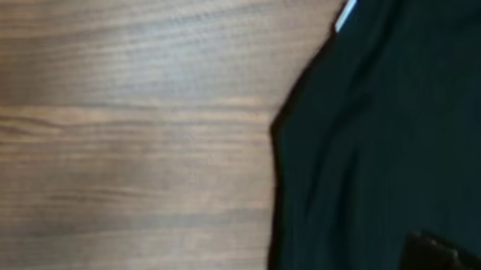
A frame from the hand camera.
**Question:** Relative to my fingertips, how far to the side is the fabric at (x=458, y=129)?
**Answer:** right 19.9 cm

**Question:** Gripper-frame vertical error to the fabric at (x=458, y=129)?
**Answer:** down 10.7 cm

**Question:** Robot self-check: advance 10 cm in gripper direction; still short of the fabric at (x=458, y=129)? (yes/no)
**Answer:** yes

